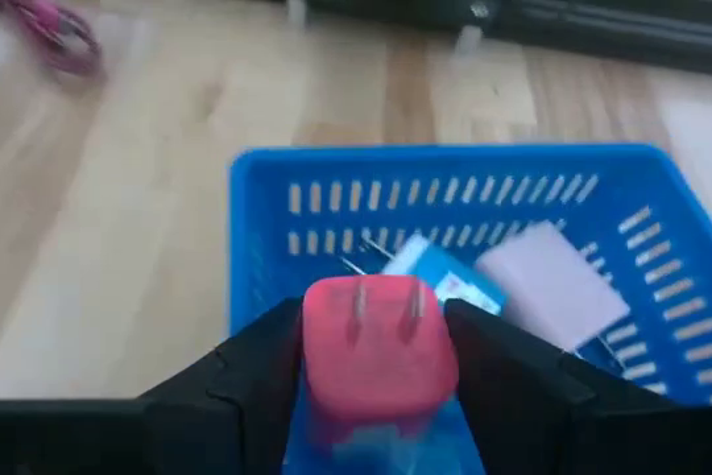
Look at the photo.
Q1. What distance lies between the pink cube @ (375, 346) and the tips of the gripper?
(A) 4.4 cm
(B) 2.0 cm
A1. B

